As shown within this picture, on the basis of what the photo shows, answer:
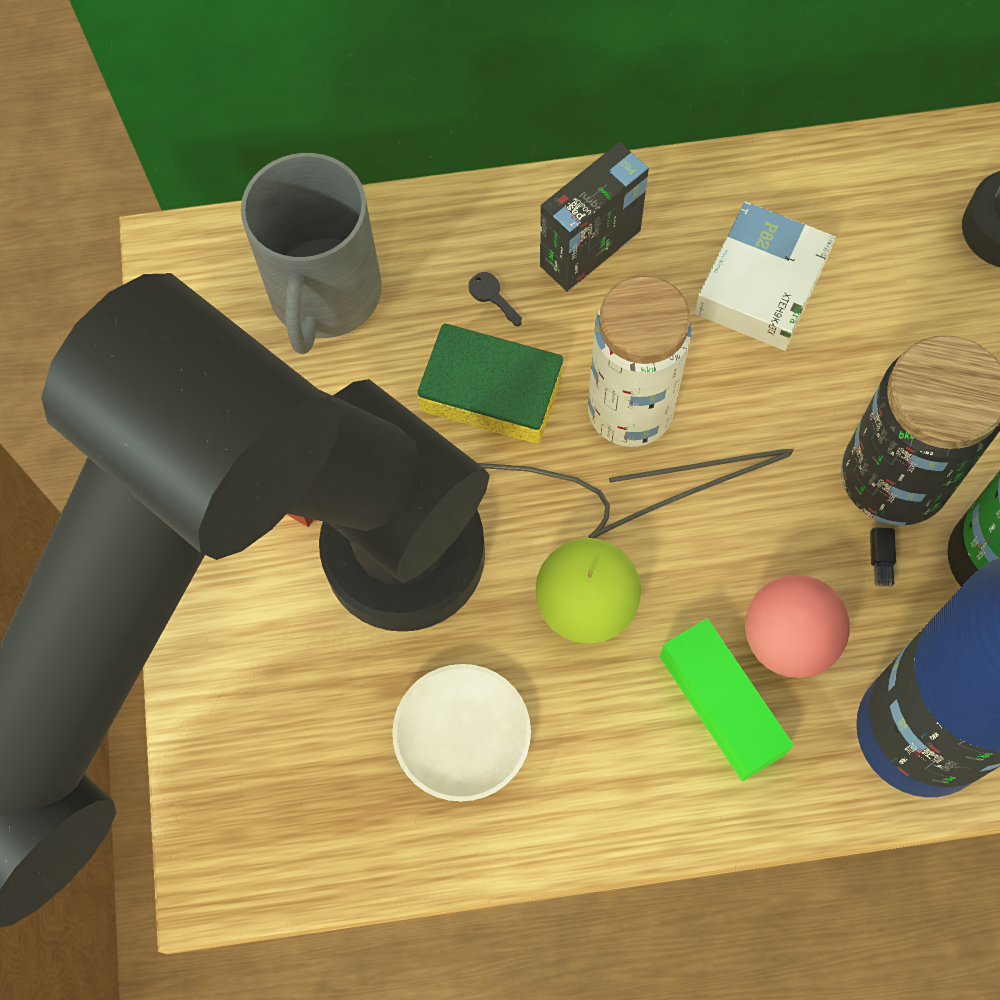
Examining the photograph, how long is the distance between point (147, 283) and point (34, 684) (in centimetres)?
19.9

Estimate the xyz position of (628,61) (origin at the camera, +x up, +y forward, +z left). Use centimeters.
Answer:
(37.4, 124.2, -11.0)

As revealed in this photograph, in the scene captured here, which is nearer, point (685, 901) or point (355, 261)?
point (355, 261)

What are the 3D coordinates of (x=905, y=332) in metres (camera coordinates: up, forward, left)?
(0.122, 1.057, -0.294)

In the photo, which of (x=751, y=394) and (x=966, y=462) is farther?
(x=751, y=394)

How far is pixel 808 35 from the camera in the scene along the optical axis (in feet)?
4.08

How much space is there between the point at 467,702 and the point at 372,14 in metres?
0.55

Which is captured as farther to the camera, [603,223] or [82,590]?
[603,223]

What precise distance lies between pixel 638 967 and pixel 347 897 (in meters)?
0.79

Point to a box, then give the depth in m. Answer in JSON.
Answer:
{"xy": [592, 216], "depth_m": 1.003}

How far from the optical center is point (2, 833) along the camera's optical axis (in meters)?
0.72

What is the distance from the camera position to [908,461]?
0.90m

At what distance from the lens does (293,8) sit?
112.4 centimetres

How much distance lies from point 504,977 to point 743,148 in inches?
38.03

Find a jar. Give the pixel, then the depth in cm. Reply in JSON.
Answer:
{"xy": [923, 430], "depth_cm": 87.1}

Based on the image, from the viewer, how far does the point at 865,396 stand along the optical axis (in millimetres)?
1039

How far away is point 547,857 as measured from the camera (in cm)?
93.0

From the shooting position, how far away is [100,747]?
1.69 m

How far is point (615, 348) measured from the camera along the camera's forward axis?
901 mm
